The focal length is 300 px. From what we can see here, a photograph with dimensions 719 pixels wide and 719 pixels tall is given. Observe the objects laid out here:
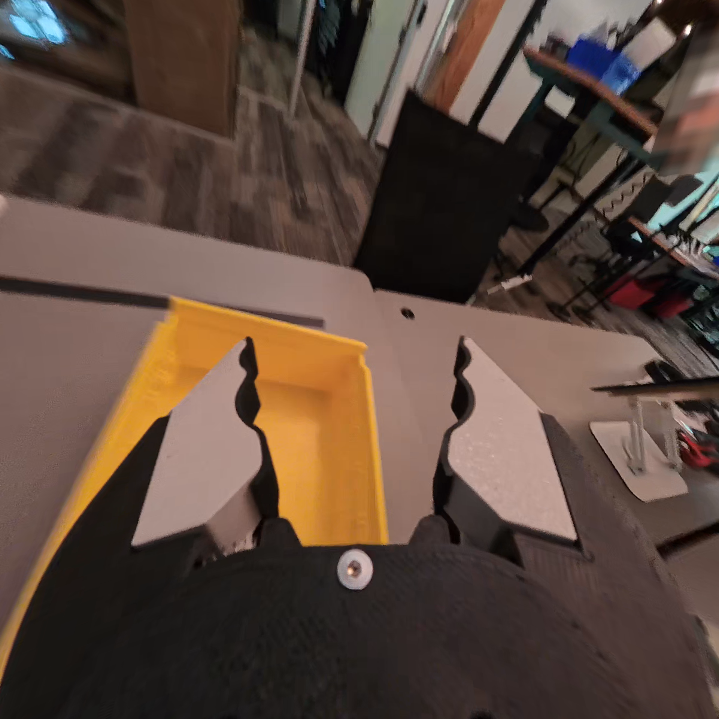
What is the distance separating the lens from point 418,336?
0.647 metres

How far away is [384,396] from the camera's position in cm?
48.1

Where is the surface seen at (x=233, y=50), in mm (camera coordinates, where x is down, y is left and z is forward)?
(-1988, 814, 1943)

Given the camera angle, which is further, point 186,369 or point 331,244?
point 331,244

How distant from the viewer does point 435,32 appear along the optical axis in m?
3.211

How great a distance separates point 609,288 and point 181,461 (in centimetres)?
442.2

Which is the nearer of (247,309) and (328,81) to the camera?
(247,309)

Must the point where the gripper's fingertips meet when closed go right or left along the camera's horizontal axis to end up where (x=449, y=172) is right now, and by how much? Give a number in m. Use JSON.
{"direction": "right", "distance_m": 0.213}

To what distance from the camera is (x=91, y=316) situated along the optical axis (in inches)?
14.34

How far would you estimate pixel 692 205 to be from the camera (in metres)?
1.994

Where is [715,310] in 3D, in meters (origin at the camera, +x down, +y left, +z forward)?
(-0.726, -5.248, 4.448)

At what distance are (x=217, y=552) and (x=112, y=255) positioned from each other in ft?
1.696

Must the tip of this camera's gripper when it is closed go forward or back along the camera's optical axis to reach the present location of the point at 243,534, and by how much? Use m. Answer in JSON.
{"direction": "back", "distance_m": 0.084}

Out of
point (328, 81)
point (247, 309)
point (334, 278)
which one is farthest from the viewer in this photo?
point (328, 81)

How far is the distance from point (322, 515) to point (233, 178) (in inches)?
90.39

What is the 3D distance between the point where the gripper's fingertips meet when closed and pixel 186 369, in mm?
298

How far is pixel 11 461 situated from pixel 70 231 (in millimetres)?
327

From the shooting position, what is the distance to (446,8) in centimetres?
311.5

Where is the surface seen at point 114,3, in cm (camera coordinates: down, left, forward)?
(-234.8, 161.9, 199.2)

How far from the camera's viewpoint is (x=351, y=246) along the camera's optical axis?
2076 mm

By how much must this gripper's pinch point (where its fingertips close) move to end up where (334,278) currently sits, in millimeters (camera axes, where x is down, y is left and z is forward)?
(-149, 47, 448)

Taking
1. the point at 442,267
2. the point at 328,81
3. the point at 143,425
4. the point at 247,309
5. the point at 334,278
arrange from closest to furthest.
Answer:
1. the point at 143,425
2. the point at 247,309
3. the point at 334,278
4. the point at 442,267
5. the point at 328,81

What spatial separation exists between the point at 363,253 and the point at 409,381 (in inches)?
14.72

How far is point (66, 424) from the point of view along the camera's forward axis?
11.55 inches

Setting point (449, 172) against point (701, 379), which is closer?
point (701, 379)

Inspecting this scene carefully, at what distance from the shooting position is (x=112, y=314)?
37.5 cm
